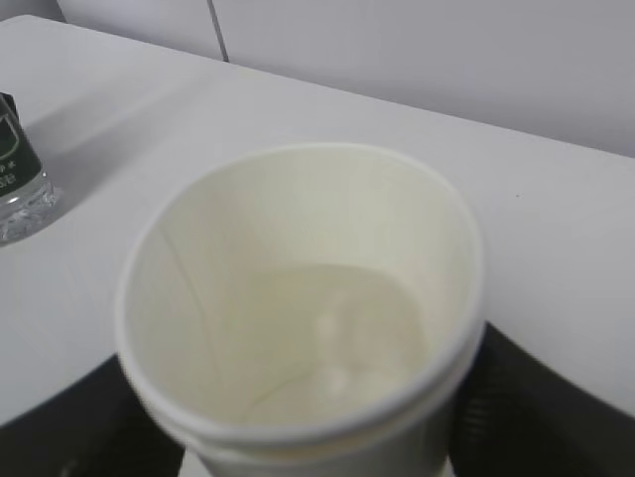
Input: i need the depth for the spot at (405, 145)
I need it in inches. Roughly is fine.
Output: That's 12in.
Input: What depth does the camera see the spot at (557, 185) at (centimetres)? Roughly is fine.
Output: Around 25cm.
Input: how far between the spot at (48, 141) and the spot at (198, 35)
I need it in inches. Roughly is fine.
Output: roughly 7in
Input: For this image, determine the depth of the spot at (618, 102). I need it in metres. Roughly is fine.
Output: Maybe 0.26m.
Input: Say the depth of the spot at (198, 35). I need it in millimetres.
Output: Looks like 463mm.
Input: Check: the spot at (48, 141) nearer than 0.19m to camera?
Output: no
